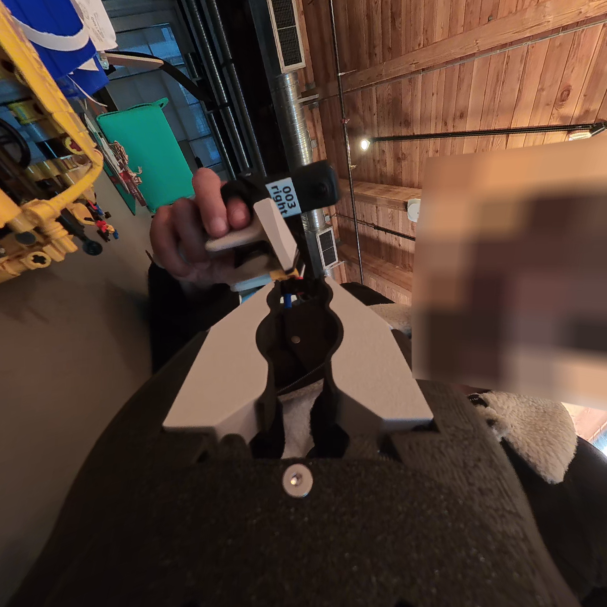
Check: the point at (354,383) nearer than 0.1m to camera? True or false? True.
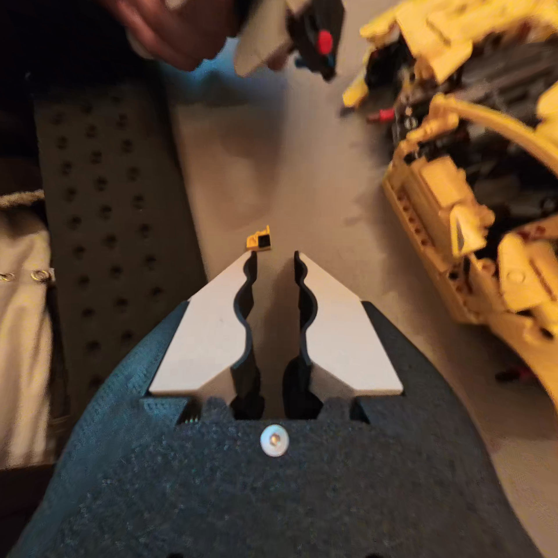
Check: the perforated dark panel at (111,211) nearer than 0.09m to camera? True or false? False.
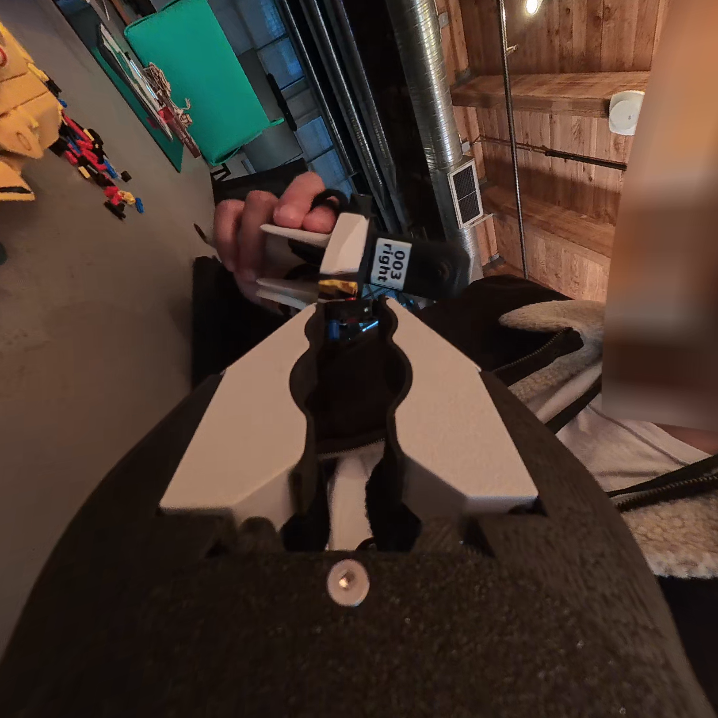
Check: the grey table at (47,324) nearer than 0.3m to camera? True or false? True.
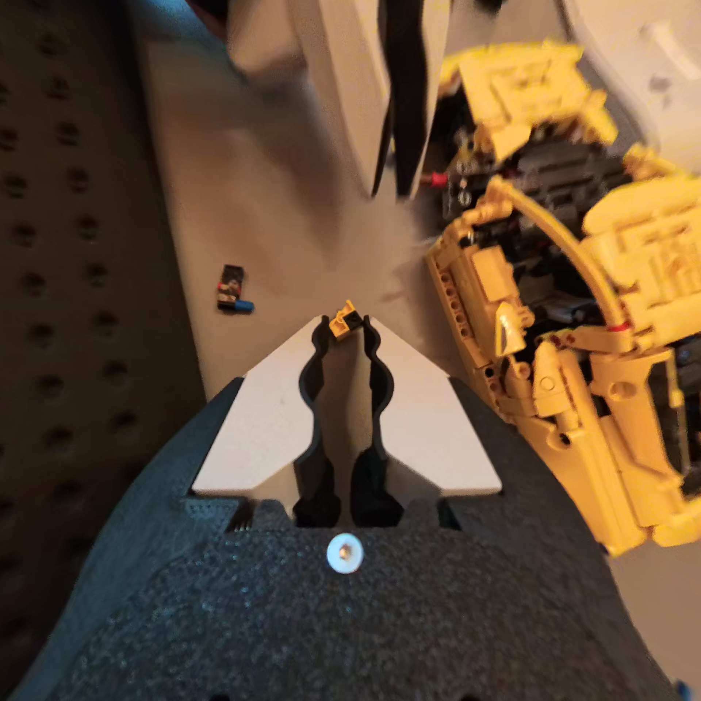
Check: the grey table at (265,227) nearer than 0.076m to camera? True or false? False.
